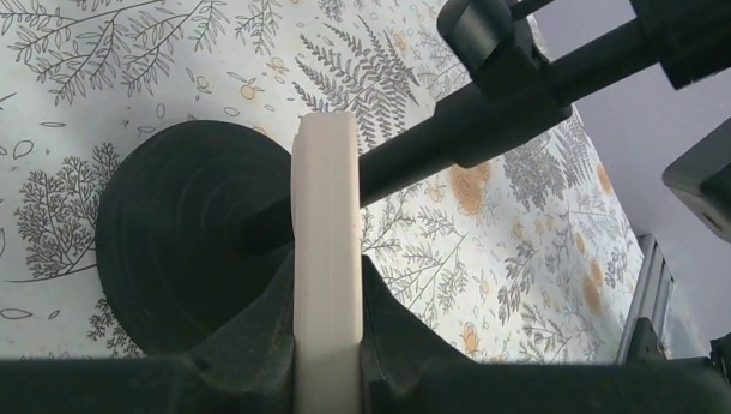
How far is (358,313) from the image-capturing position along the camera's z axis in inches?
3.48

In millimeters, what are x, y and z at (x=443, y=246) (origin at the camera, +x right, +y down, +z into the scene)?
(53, 27, 354)

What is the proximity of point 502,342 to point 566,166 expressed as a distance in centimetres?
29.1

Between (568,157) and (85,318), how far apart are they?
55.4cm

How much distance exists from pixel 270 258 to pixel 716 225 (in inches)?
6.16

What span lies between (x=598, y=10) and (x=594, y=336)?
454mm

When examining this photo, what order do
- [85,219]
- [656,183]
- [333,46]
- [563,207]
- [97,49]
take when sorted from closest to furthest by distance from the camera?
[85,219] → [97,49] → [333,46] → [563,207] → [656,183]

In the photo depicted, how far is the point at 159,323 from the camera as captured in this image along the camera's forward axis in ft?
0.60

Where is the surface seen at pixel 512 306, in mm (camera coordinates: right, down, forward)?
(112, 76, 402)

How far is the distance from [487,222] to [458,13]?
0.30 m

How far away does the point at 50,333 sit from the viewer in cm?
16.4

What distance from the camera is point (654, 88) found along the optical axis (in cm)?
71.1

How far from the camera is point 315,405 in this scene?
3.25 inches

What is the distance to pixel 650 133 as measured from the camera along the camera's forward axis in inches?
28.88

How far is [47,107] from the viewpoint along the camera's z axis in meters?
0.18

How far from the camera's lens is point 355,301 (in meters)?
0.09

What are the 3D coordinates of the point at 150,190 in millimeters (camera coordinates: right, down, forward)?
(-83, -6, 193)

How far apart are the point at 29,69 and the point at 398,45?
0.27 metres

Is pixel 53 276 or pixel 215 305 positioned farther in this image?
pixel 215 305

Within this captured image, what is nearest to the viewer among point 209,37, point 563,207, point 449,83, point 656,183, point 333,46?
point 209,37

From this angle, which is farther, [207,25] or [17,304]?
[207,25]

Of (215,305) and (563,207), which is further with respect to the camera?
(563,207)

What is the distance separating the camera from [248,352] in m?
0.08
